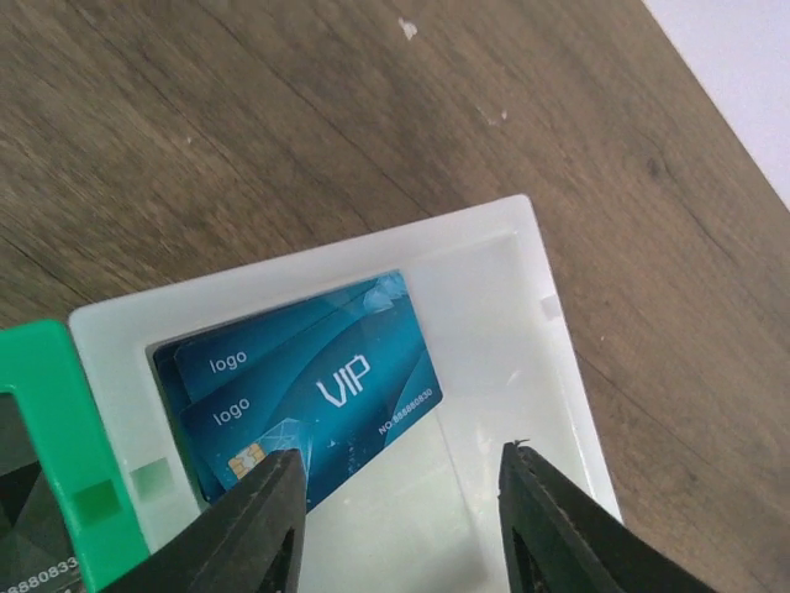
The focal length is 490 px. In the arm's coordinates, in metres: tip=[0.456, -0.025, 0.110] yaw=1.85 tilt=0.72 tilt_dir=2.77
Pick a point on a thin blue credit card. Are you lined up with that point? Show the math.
Thin blue credit card: at (325, 376)
Spot straight below the gripper: (290, 427)
Offset right in the picture ≈ 0.013 m
Offset up in the picture ≈ 0.017 m
Picture right, in the arm's axes = (cos(yaw), sin(yaw)) = (cos(1.85), sin(1.85)) = (-0.276, 0.961)
Picture up, in the arm's axes = (-sin(yaw), cos(yaw)) = (-0.961, -0.276)
Move = offset right × picture right + offset up × picture up = 0.013 × (-0.276, 0.961) + 0.017 × (-0.961, -0.276) = (-0.020, 0.008) m
Goal = tip + move = (0.456, -0.025) + (-0.020, 0.008) = (0.436, -0.017) m
Distance to move = √((-0.020)² + 0.008²) = 0.022 m
Lined up (within 0.02 m)? 0.022 ≥ 0.02, so no
